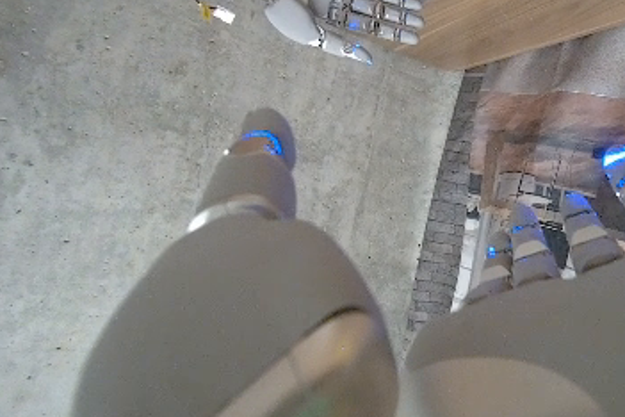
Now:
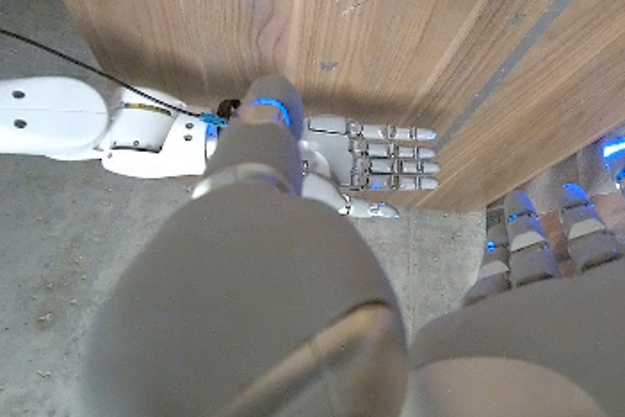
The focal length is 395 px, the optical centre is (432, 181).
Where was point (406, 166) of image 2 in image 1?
[389, 13]
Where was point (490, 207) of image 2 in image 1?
[468, 72]
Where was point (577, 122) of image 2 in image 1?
[572, 11]
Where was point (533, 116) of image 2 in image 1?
out of view
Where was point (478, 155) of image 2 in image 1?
[465, 16]
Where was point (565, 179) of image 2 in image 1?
[544, 65]
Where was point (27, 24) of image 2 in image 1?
out of view
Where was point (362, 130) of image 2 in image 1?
out of view
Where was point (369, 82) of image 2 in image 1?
out of view
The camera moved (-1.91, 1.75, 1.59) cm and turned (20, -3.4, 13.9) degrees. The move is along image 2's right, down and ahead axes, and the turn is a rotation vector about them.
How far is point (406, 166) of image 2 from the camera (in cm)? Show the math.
Same point in image 1: (389, 13)
Lens distortion: small, but non-square pixels can throw off triangulation
Depth by eye ≈ 54.4 cm
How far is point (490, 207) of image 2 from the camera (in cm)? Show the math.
Same point in image 1: (468, 72)
Lens distortion: small, but non-square pixels can throw off triangulation
Depth by eye ≈ 101.2 cm
